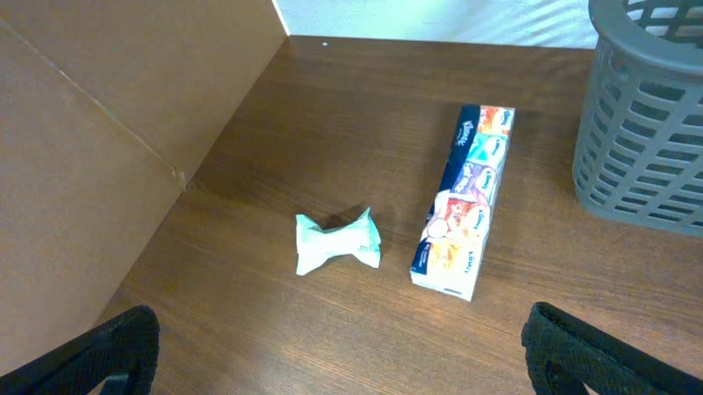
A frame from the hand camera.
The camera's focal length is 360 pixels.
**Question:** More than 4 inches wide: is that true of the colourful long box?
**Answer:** no

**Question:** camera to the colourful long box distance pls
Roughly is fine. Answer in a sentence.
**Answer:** The picture puts the colourful long box at a depth of 17 inches.

